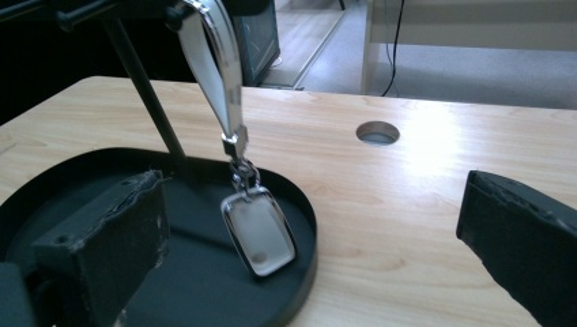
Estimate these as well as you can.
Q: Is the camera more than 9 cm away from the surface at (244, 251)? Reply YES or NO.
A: YES
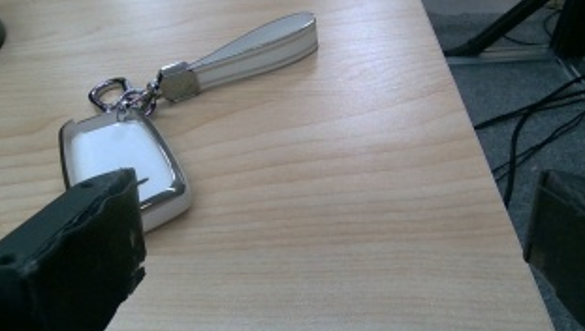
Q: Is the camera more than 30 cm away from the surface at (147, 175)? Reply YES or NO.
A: NO
